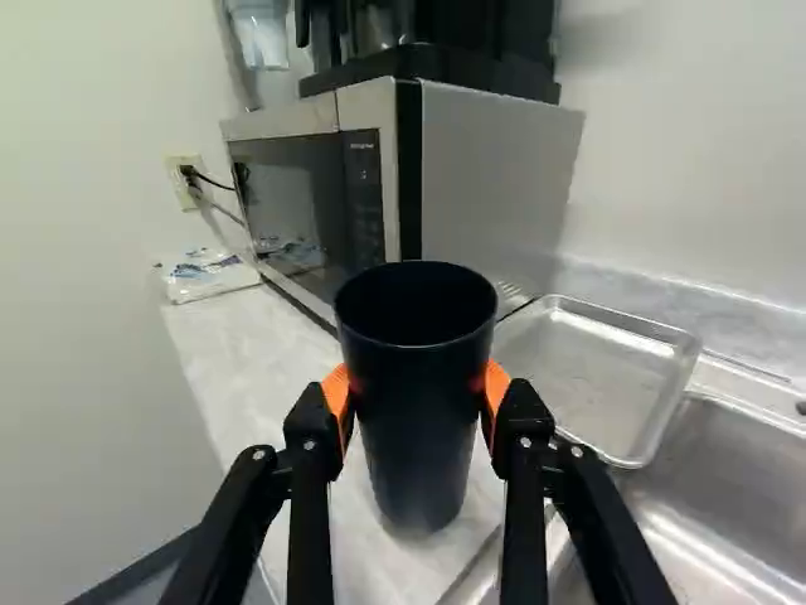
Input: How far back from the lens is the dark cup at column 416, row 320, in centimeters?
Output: 19.1 cm.
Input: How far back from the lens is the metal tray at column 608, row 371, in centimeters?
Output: 40.6 cm.
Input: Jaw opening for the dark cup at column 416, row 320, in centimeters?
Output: 6.1 cm.
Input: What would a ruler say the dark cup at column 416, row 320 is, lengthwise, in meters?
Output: 0.171 m.
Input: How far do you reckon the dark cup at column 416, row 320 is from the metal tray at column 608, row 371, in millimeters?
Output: 348 mm.
